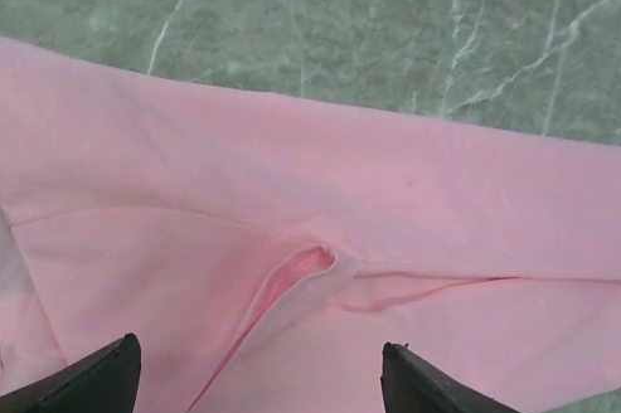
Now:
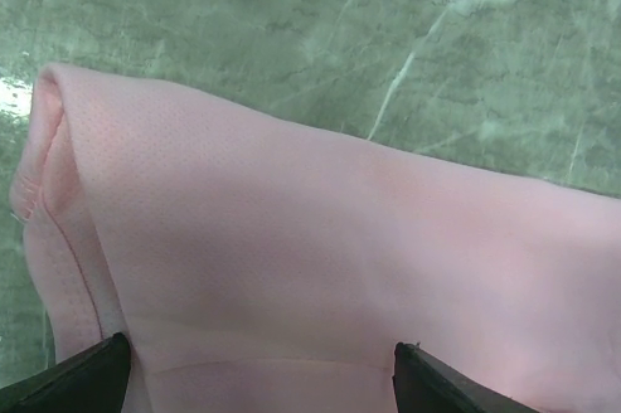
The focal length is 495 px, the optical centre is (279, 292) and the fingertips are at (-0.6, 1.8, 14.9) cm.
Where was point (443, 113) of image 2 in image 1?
[197, 58]
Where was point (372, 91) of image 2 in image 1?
[143, 46]
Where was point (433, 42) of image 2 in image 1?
[180, 15]
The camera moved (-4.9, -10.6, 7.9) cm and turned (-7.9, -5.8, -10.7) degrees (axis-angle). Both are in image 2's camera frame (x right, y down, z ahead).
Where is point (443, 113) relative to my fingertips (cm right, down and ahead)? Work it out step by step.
Same point in image 1: (197, 58)
Lens distortion: small
Corrected for the turn = (197, 58) rotated by (7.9, 5.8, 10.7) degrees = (298, -37)
Disparity in y = -37 - 113 = -150 px
Pixels from centre = -37 - 292 = -329 px
Depth = (focal length · move down - pixels from centre · move ahead) / disparity = (495 · (-10.6) - (-329) · 7.9) / (-150) = (-5247 - (-2599.1)) / (-150) = -2647.9 / (-150) = 17.7 cm
Right of the camera = (x - centre x) · depth / focal length = (443 - 279) · 17.7 / 495 = 5.9 cm
Down from the camera = (y - centre y) · depth / focal length = (113 - 292) · 17.7 / 495 = -6.4 cm
Offset = (right, down, depth) - fingertips = (5.9, -6.4, 17.7) - (-0.6, 1.8, 14.9) = (6.5, -8.2, 2.8) cm
Between the fingers? no
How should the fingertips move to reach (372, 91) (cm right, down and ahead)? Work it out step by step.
Same point in image 1: (143, 46)
Lens distortion: small
Corrected for the turn = (143, 46) rotated by (7.9, 5.8, 10.7) degrees = (243, -58)
Disparity in y = -58 - 91 = -149 px
Pixels from centre = -58 - 292 = -350 px
Depth = (focal length · move down - pixels from centre · move ahead) / disparity = (495 · (-10.6) - (-350) · 7.9) / (-149) = (-5247 - (-2765)) / (-149) = -2482 / (-149) = 16.7 cm
Right of the camera = (x - centre x) · depth / focal length = (372 - 279) · 16.7 / 495 = 3.1 cm
Down from the camera = (y - centre y) · depth / focal length = (91 - 292) · 16.7 / 495 = -6.8 cm
Offset = (right, down, depth) - fingertips = (3.1, -6.8, 16.7) - (-0.6, 1.8, 14.9) = (3.7, -8.6, 1.8) cm
Between the fingers? no
